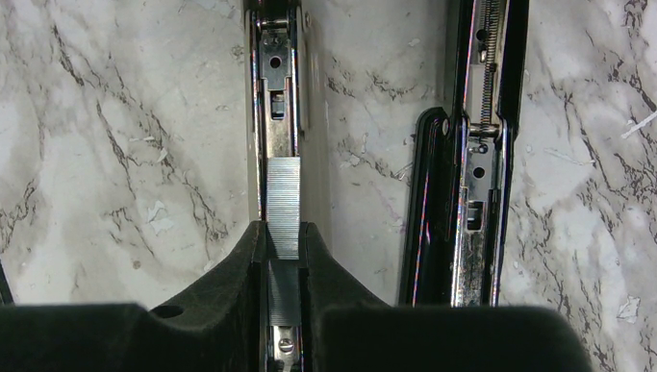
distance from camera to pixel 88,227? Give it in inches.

The camera is 7.6 inches from pixel 88,227.

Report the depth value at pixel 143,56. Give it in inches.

About 7.1 inches from the camera.

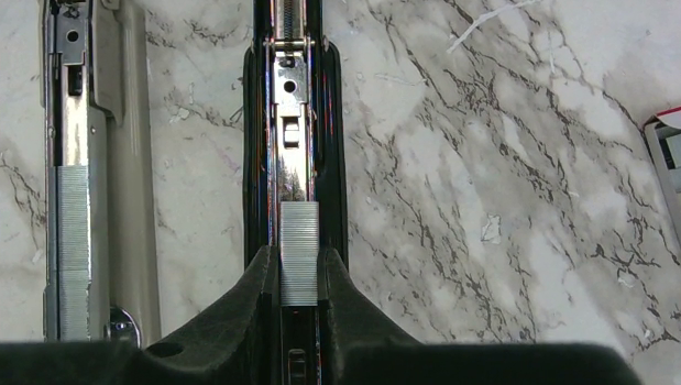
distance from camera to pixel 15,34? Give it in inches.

The camera is 7.4 inches from pixel 15,34.

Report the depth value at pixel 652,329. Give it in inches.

About 7.4 inches from the camera.

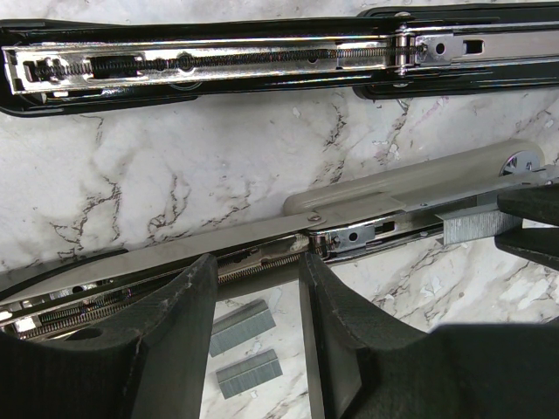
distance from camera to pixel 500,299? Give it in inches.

The camera is 9.8 inches from pixel 500,299.

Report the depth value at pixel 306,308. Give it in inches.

About 5.0 inches from the camera.

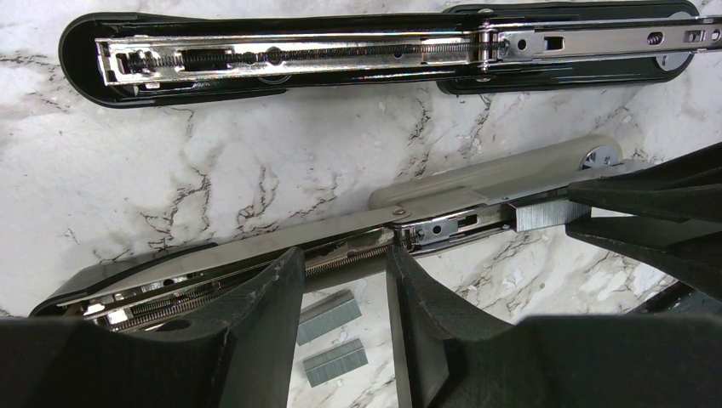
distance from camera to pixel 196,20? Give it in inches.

The camera is 4.5 inches from pixel 196,20.

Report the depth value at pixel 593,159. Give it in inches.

About 7.7 inches from the camera.

